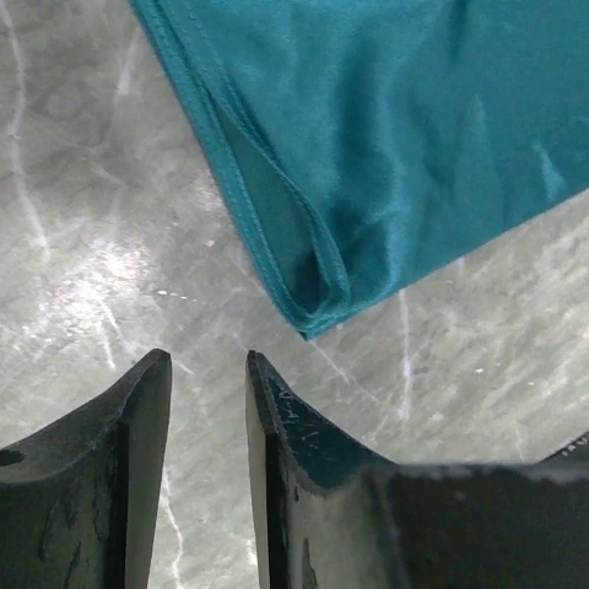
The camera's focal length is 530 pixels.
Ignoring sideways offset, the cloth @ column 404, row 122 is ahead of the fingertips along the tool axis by 9.4 cm.
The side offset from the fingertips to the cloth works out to 7.0 cm right.
